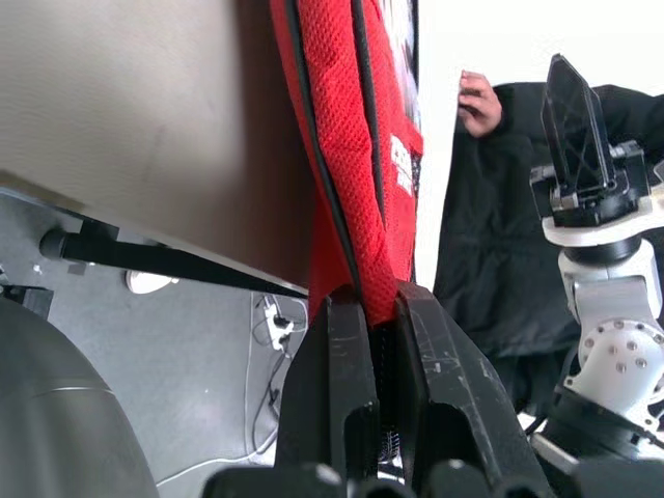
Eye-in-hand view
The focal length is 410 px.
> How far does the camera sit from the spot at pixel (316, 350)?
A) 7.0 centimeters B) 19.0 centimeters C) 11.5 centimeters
A
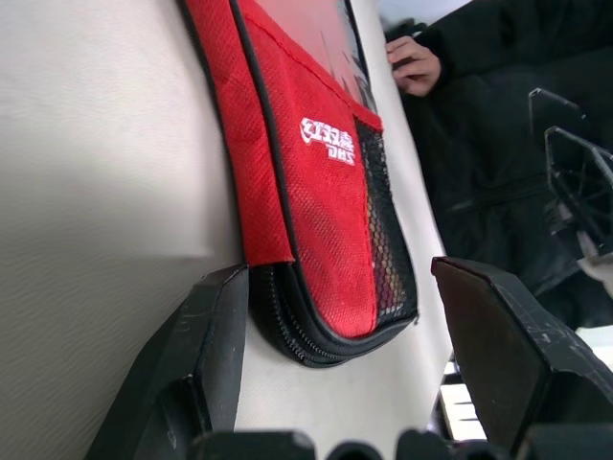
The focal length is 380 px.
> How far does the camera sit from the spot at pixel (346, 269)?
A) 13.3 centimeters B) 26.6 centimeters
A
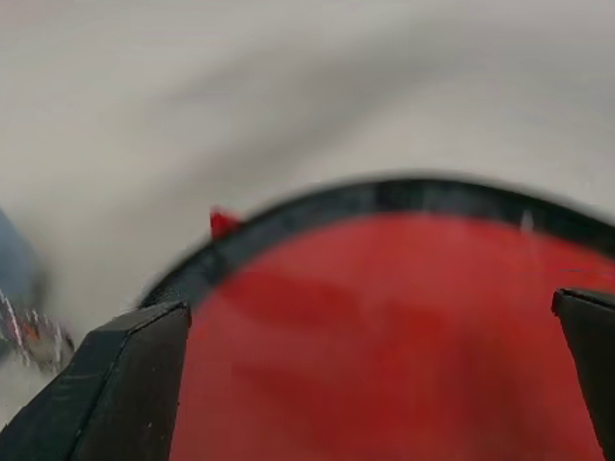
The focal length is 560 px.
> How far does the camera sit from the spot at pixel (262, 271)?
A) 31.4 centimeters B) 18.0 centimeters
B
